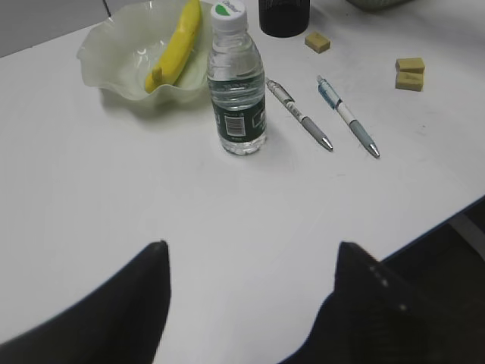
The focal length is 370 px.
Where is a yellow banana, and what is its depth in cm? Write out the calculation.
Location: (165, 72)
Edge pixels: (169, 44), (189, 55)
Size in pixels = √((189 − 169)² + (55 − 44)²) = 23 px
Physical size ≈ 3.0 cm
Depth = focal length × physical size / size in pixels = 370 × 3.0 / 23 = 48.3 cm
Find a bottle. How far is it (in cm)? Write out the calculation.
Location: (235, 64)
Edge pixels: (207, 79), (263, 76)
Size in pixels = √((263 − 207)² + (79 − 76)²) = 56 px
Physical size ≈ 5.6 cm
Depth = focal length × physical size / size in pixels = 370 × 5.6 / 56 = 37.0 cm
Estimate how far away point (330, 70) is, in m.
0.518
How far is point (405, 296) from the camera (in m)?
0.085
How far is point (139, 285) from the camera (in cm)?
9.1
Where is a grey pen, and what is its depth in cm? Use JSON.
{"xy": [326, 90], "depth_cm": 48.3}
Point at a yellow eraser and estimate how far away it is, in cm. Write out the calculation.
Location: (315, 41)
Edge pixels: (308, 35), (327, 49)
Size in pixels = √((327 − 308)² + (49 − 35)²) = 24 px
Physical size ≈ 3.6 cm
Depth = focal length × physical size / size in pixels = 370 × 3.6 / 24 = 55.5 cm
